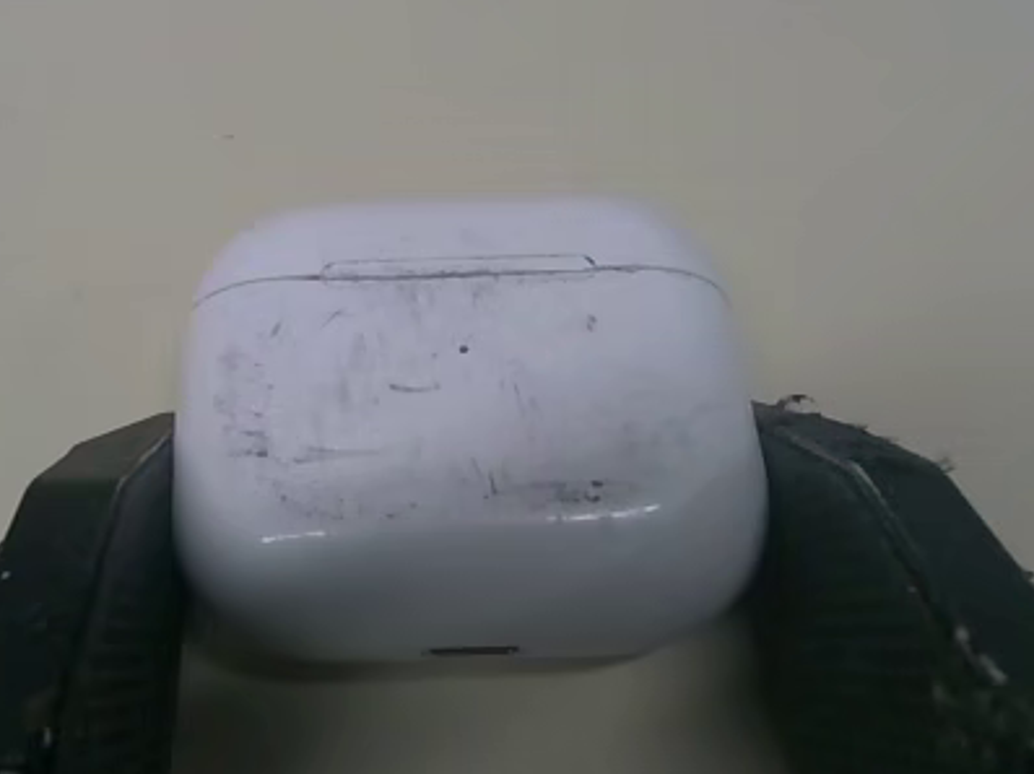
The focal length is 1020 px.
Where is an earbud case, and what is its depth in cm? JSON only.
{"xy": [471, 435], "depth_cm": 7.8}
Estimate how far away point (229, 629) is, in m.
0.08
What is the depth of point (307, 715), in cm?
9.1
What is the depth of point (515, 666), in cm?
9.3
